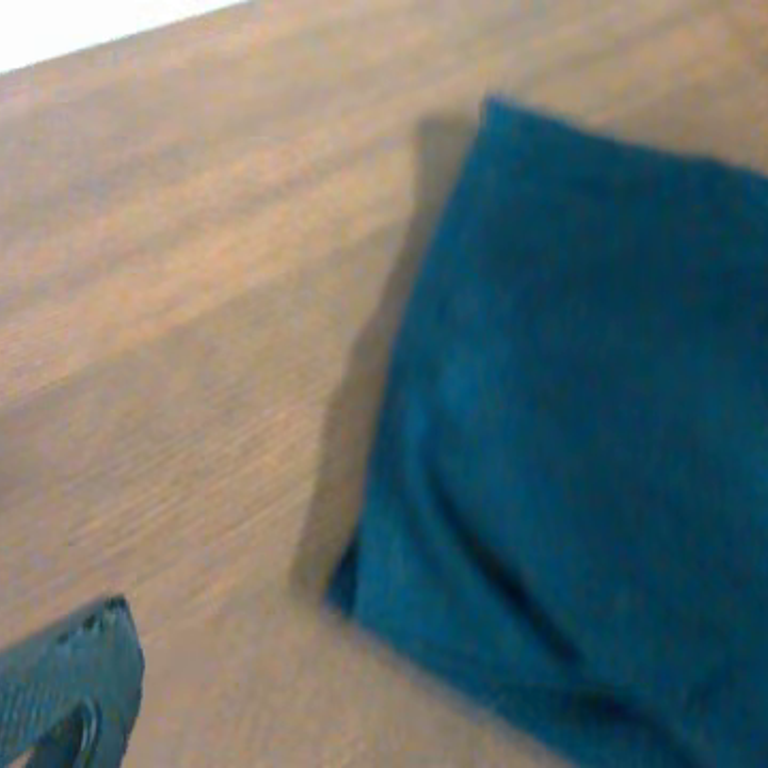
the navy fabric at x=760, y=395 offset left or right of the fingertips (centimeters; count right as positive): 12
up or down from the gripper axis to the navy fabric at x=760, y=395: down
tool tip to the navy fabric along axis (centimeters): 20
